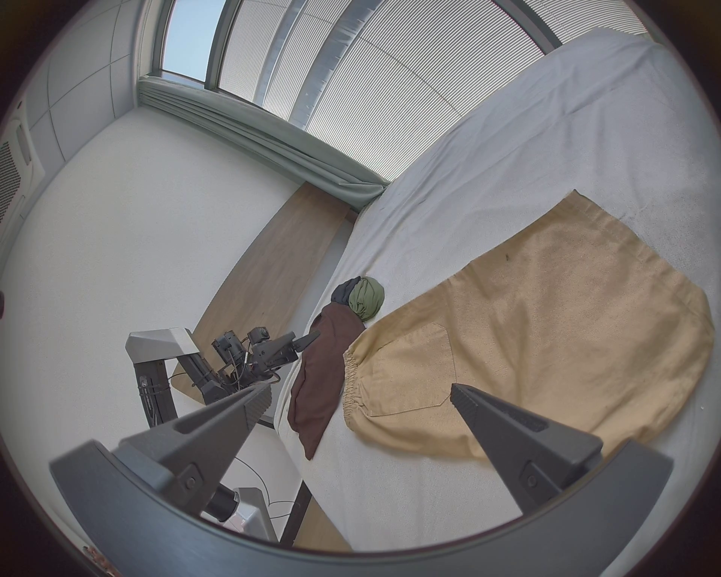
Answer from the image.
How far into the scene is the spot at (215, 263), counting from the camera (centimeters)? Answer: 87.4 centimeters
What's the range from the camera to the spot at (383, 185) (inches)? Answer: 47.0 inches
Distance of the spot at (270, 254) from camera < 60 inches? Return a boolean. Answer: true
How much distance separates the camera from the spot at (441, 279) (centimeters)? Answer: 33.9 centimeters
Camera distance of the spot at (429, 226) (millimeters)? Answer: 470 millimeters
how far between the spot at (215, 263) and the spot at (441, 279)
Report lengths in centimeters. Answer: 105.6 centimeters
